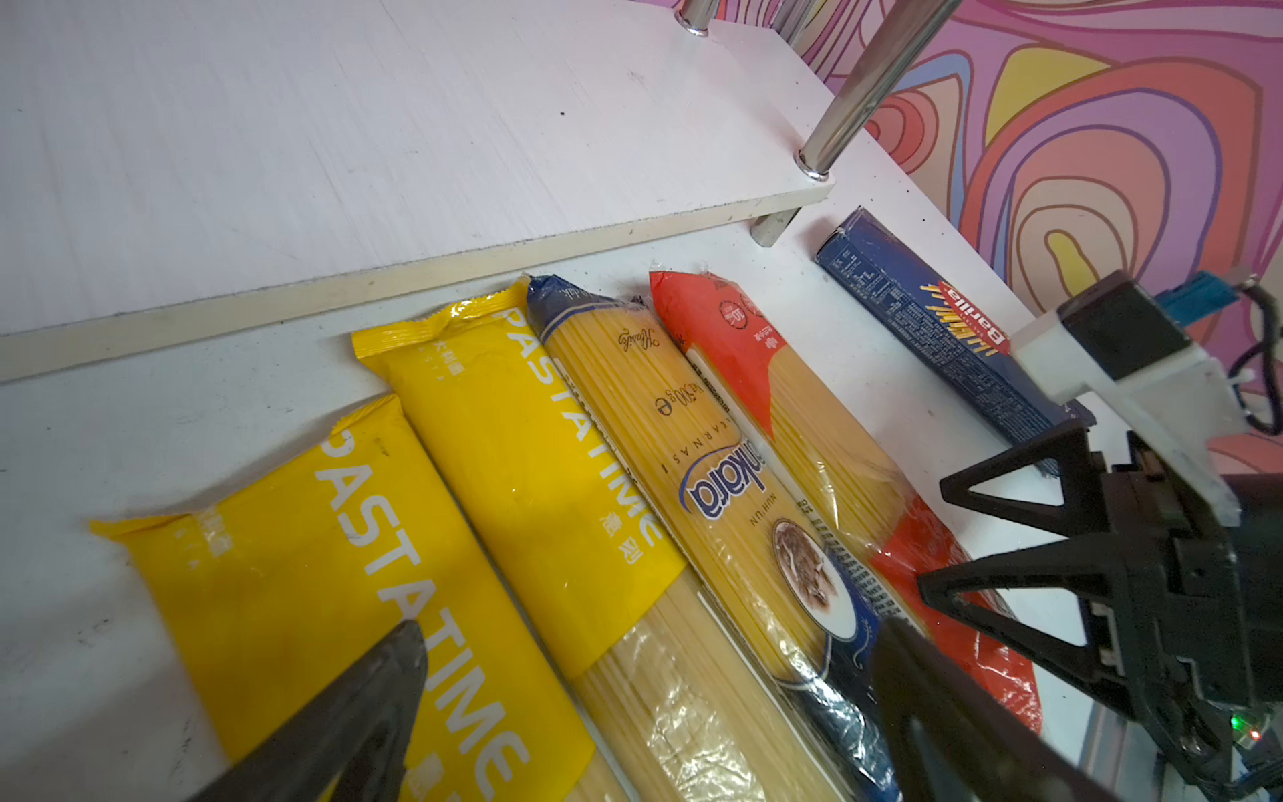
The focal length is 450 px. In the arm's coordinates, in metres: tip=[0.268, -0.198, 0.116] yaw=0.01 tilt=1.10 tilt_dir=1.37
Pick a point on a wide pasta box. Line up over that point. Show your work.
Wide pasta box: pixel (959, 343)
Where the gripper would land: (549, 679)
Offset right in the picture ~ 0.310 m
Offset up in the picture ~ 0.226 m
Picture right, in the arm's axes = (cos(yaw), sin(yaw)) = (cos(0.01), sin(0.01)) = (1.000, 0.010)
Picture up, in the arm's axes = (-sin(yaw), cos(yaw)) = (-0.010, 1.000)
Move = offset right * picture right + offset up * picture up = 0.310 * (1.000, 0.010) + 0.226 * (-0.010, 1.000) = (0.308, 0.229) m
Target = tip + move = (0.268, -0.198) + (0.308, 0.229) = (0.576, 0.031) m
Length of the move = sqrt(0.308**2 + 0.229**2) = 0.384 m
Lined up before the move (within 0.02 m)? 0.384 >= 0.02, so no
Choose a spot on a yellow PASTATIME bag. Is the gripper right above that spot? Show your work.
Yellow PASTATIME bag: pixel (282, 577)
Where the gripper would land: (549, 679)
Offset right in the picture ~ -0.089 m
Offset up in the picture ~ 0.024 m
Picture right, in the arm's axes = (cos(yaw), sin(yaw)) = (cos(0.01), sin(0.01)) = (1.000, 0.010)
Picture up, in the arm's axes = (-sin(yaw), cos(yaw)) = (-0.010, 1.000)
Move = offset right * picture right + offset up * picture up = -0.089 * (1.000, 0.010) + 0.024 * (-0.010, 1.000) = (-0.089, 0.023) m
Target = tip + move = (0.268, -0.198) + (-0.089, 0.023) = (0.179, -0.175) m
Length of the move = sqrt((-0.089)**2 + 0.023**2) = 0.092 m
Lined up (within 0.02 m)? 0.092 >= 0.02, so no
